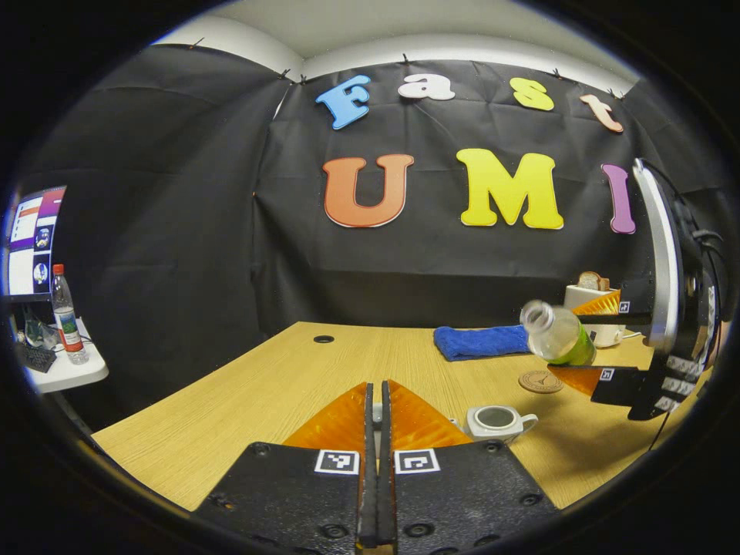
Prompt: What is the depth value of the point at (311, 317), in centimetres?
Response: 80.8

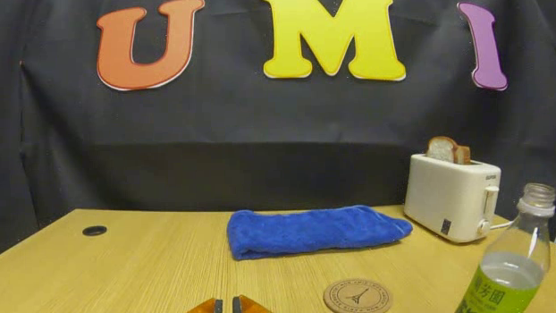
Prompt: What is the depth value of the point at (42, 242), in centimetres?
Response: 38.6

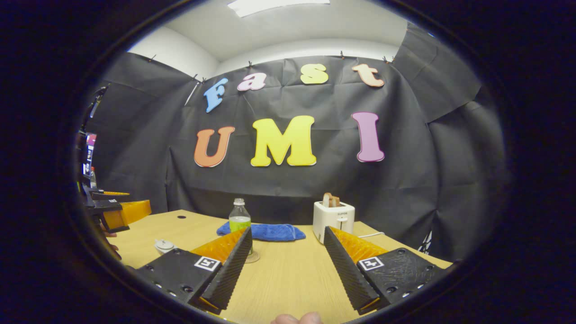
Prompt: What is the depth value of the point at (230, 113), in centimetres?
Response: 93.0

